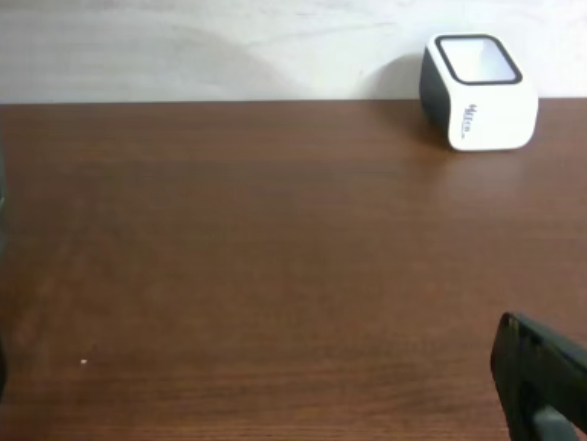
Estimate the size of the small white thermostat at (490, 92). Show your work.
True size: about 12.1 cm
Endpoints: (421, 92), (535, 92)
Apparent size = 535 - 421 = 114 px
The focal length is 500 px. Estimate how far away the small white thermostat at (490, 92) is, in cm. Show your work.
Distance from the camera = focal length * true size / apparent size = 500 * 12.1 / 114 = 53.1 cm
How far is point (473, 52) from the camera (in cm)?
53.6
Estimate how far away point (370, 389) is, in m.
0.274
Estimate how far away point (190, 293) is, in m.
0.340
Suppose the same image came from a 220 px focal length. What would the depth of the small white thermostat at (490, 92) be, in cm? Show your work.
Distance from the camera = focal length * true size / apparent size = 220 * 12.1 / 114 = 23.4 cm
